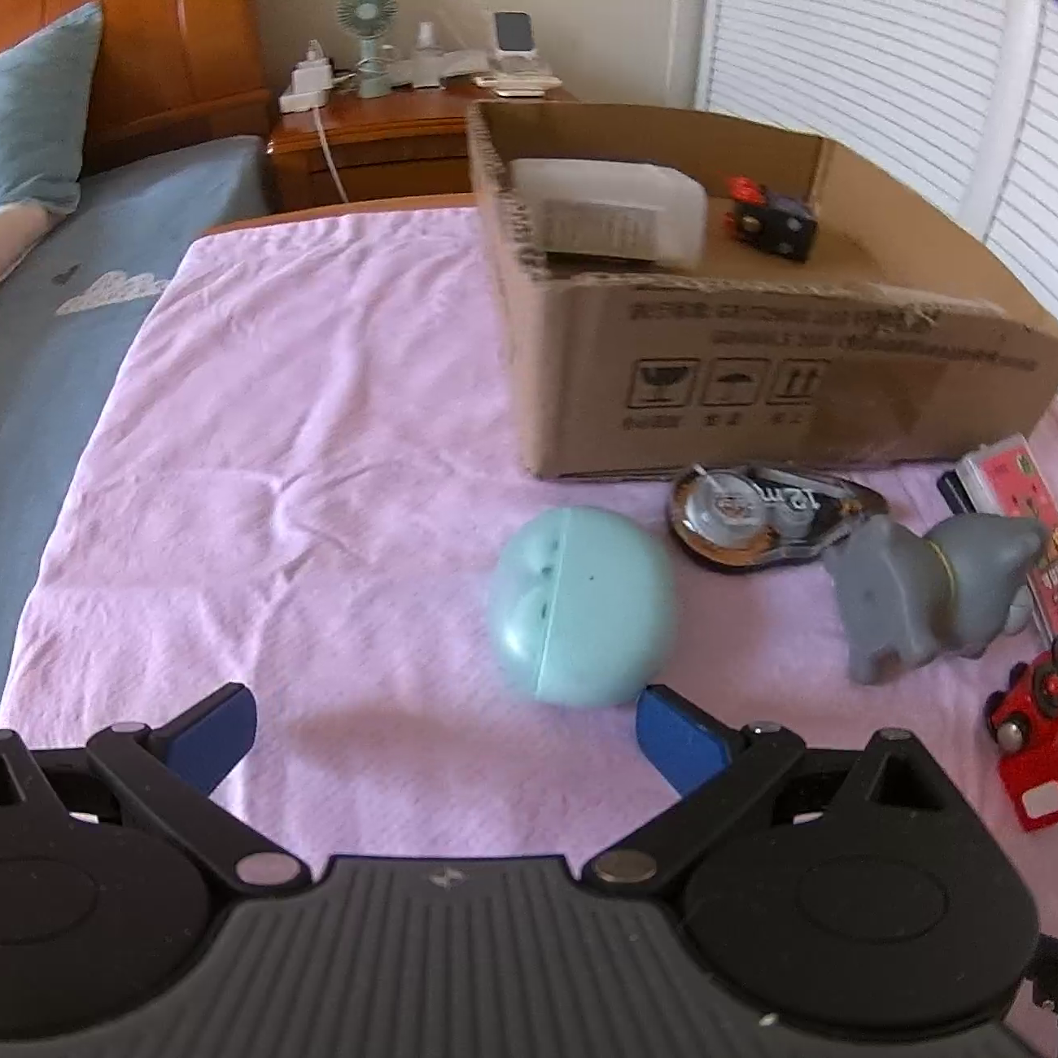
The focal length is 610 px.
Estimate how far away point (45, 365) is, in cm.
41.2
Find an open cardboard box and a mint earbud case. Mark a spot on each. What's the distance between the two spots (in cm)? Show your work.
Open cardboard box: pixel (780, 358), depth ≈ 15.3 cm
Mint earbud case: pixel (583, 605), depth ≈ 13.5 cm
Offset in the image plane ≈ 9.6 cm
Depth offset = 15.3 − 13.5 = 1.8 cm
Distance = √(offset in the image plane² + depth offset²) = √(9.6² + 1.8²) = 9.8 cm
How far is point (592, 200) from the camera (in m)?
0.22
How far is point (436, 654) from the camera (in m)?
0.17
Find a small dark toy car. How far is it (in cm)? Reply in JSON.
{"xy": [775, 220], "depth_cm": 25.6}
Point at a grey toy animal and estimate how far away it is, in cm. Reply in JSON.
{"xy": [933, 588], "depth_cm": 12.4}
